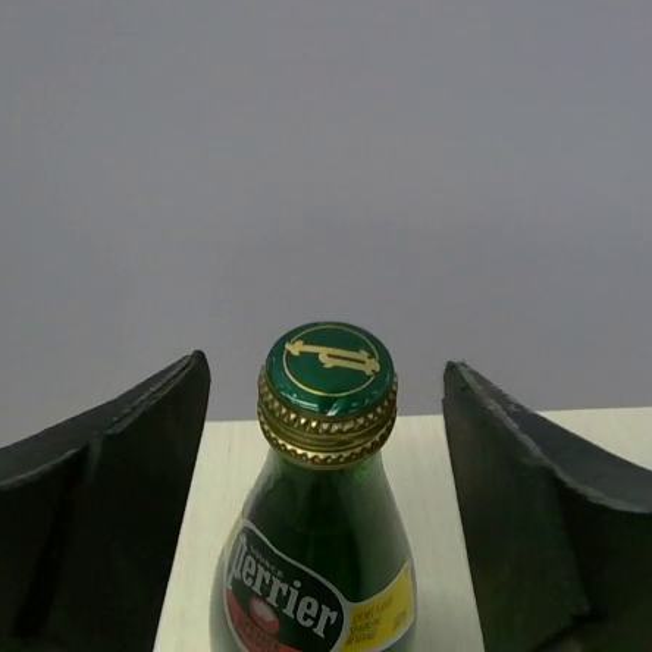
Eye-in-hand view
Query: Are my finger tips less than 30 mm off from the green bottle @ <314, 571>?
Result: No
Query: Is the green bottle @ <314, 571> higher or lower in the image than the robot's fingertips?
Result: Lower
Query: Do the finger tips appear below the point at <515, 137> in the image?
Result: Yes
